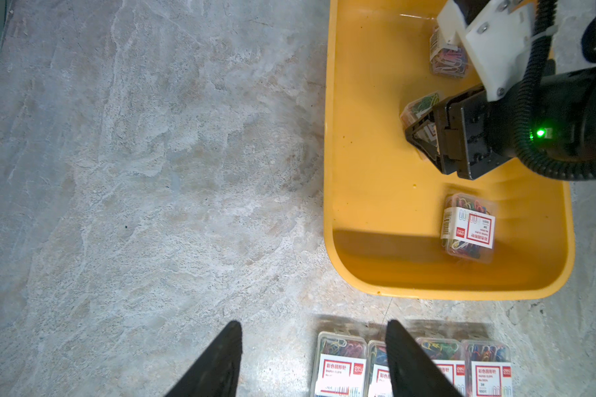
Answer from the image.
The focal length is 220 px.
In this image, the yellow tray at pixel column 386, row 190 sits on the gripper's right.
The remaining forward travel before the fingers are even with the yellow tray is one hundred ninety-two millimetres.
